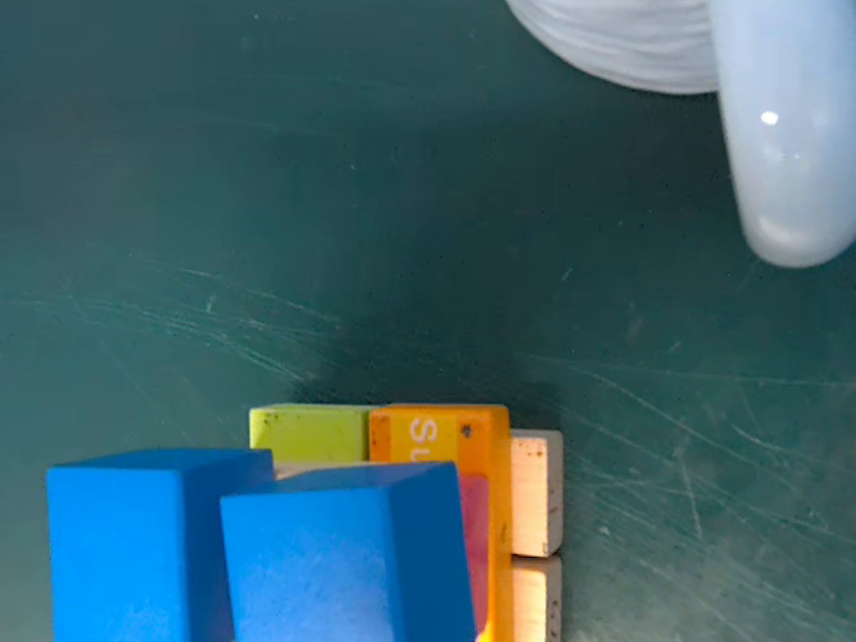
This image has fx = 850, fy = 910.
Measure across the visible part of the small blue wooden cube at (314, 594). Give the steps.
Real size ~ 3.8 cm
Edge pixels: (232, 604), (467, 578)
Size in pixels = sqrt((467 - 232)**2 + (604 - 578)**2) = 236 px
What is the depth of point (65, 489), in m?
0.144
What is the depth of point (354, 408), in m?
0.200
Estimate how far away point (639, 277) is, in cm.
18.5
